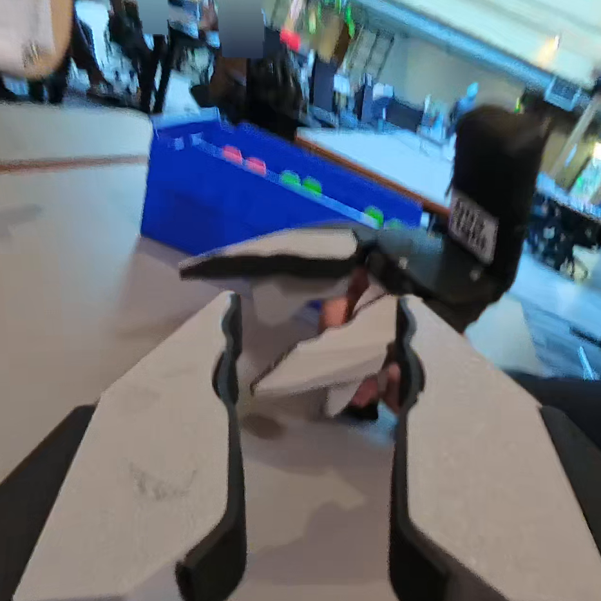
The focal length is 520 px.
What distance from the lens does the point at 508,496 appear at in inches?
2.85

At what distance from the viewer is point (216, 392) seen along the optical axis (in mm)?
96

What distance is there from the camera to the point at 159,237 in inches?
20.04

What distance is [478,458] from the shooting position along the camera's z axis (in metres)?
0.08

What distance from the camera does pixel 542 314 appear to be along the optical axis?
4.08 meters

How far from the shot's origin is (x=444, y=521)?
0.07 metres

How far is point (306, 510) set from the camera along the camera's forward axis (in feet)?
0.89

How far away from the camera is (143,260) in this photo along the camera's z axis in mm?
465
